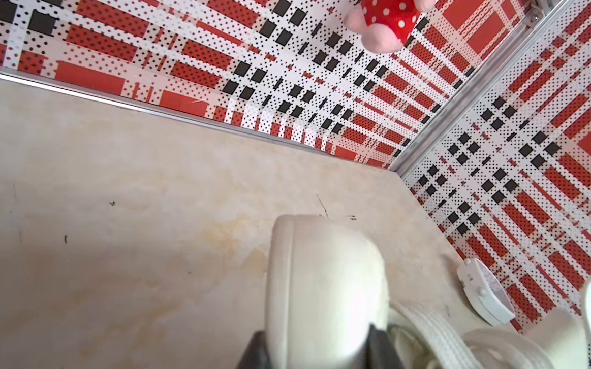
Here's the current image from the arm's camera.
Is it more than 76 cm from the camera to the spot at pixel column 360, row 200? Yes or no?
no

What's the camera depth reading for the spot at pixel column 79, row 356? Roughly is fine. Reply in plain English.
About 22 cm.

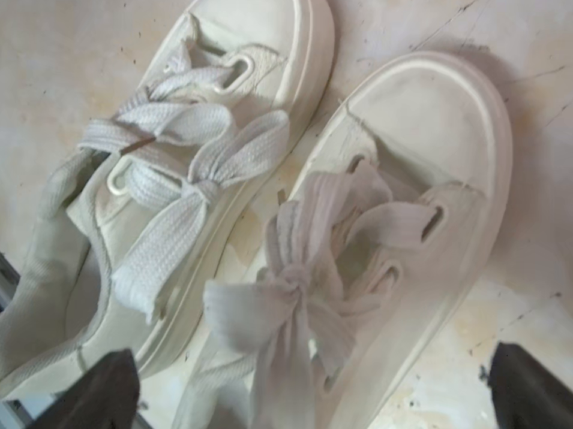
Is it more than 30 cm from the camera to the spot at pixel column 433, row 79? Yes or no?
no

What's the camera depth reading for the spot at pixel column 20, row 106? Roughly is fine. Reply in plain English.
About 32 cm.

